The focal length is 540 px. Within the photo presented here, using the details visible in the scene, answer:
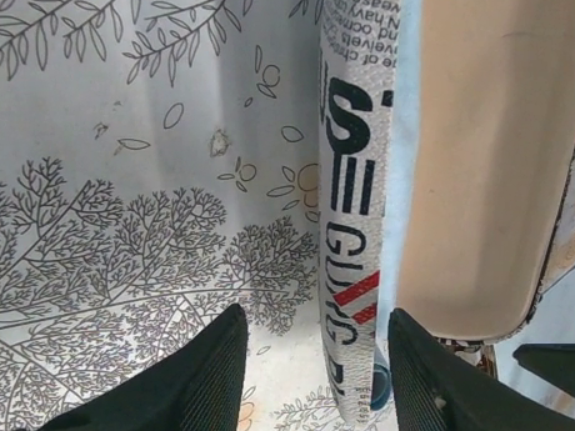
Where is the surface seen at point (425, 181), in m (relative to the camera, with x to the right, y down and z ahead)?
(0.046, -0.011, 0.177)

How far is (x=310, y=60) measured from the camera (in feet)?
0.517

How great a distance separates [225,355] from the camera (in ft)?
0.359

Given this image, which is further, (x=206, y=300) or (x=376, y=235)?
(x=206, y=300)

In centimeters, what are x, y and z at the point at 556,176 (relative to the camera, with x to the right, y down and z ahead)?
(8.5, -1.2, 16.4)

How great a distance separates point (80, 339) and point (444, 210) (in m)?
0.121

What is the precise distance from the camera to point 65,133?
0.128 meters

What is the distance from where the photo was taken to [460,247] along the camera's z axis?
0.620 ft

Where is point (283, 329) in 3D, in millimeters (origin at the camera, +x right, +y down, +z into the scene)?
(-1, 42, 199)

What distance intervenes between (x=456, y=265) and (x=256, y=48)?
0.343ft

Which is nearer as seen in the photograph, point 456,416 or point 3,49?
point 456,416

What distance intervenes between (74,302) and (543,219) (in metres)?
0.146

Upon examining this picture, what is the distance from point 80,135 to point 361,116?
0.218 feet

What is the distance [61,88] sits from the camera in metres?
0.124

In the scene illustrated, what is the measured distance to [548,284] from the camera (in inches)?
12.73

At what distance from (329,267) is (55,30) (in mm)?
81

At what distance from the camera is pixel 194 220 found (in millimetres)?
158

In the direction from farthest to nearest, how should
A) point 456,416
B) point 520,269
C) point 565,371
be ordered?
point 565,371
point 520,269
point 456,416

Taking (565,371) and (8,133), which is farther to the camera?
(565,371)

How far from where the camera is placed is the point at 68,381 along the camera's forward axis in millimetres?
155

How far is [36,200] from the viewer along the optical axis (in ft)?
0.428

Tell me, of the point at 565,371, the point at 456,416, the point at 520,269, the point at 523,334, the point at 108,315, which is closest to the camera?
the point at 456,416

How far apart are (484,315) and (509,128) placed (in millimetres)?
74
